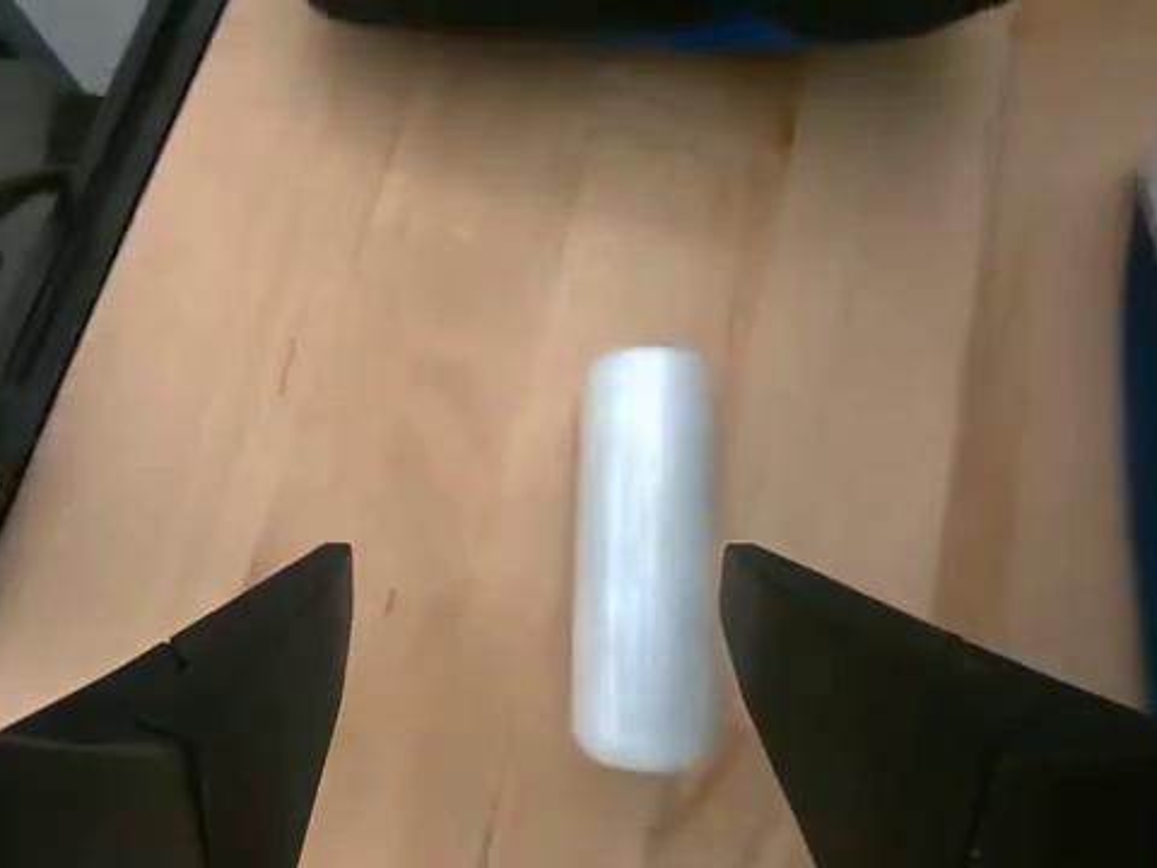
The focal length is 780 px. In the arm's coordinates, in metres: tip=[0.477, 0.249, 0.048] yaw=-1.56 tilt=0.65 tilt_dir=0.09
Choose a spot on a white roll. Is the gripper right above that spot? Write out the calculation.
White roll: pixel (644, 553)
Going straight down, the gripper lands at: (544, 599)
Gap right in the picture ≈ 0.018 m
Gap up in the picture ≈ 0.007 m
Picture right, in the arm's axes = (cos(yaw), sin(yaw)) = (cos(-1.56), sin(-1.56)) = (0.011, -1.000)
Picture up, in the arm's axes = (-sin(yaw), cos(yaw)) = (1.000, 0.011)
Move = gap right · picture right + gap up · picture up = 0.018 · (0.011, -1.000) + 0.007 · (1.000, 0.011) = (0.007, -0.018) m
New position = tip + move = (0.477, 0.249) + (0.007, -0.018) = (0.484, 0.231) m
Length of the move = √(0.007² + (-0.018)²) = 0.019 m
Lined up (within 0.02 m)? 0.019 < 0.02, so yes
